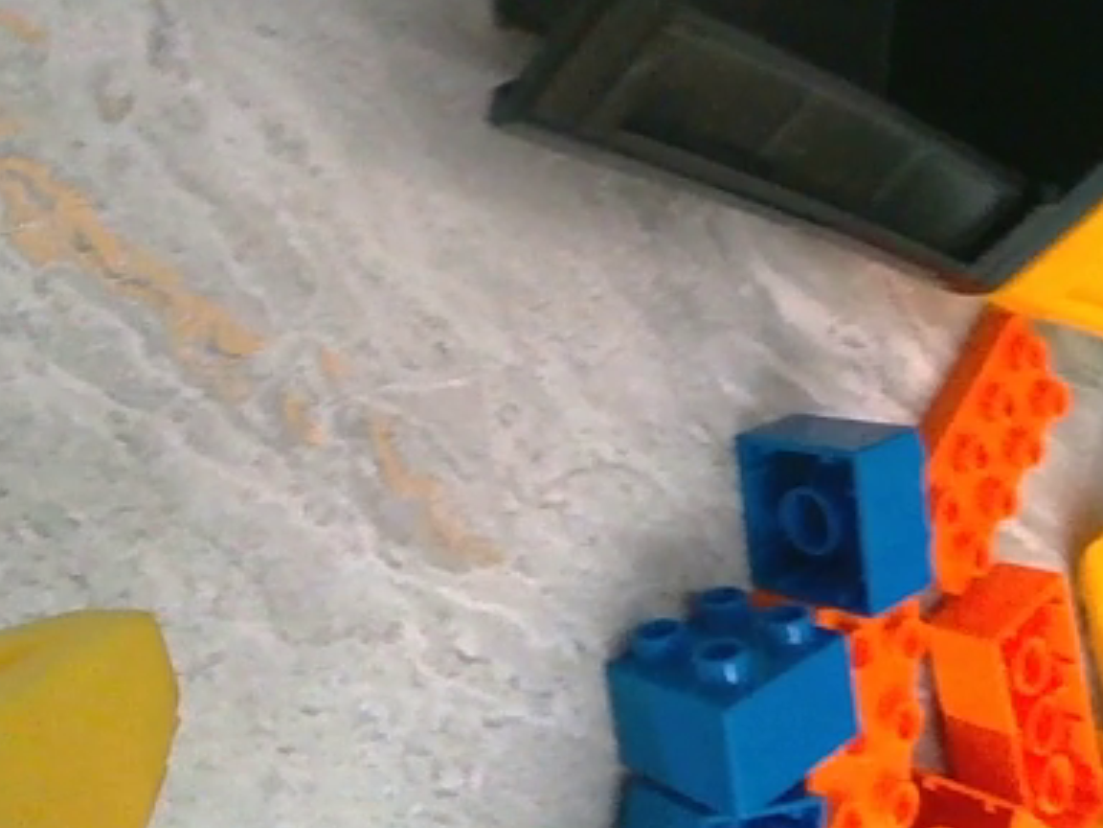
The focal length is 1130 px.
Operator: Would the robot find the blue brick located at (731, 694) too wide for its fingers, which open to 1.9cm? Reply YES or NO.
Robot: YES
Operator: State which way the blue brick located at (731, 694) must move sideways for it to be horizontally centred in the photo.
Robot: left
